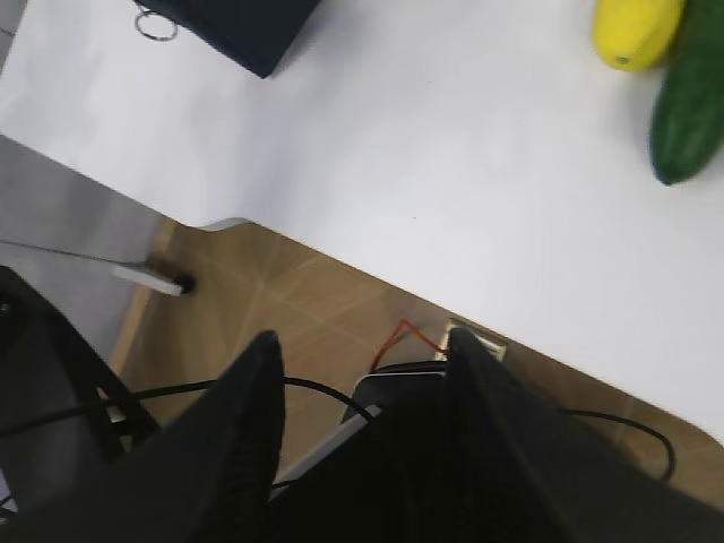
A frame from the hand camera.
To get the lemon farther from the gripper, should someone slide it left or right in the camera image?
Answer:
right
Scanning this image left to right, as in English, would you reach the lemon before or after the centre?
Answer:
after
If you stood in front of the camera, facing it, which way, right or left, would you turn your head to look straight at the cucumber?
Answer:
left
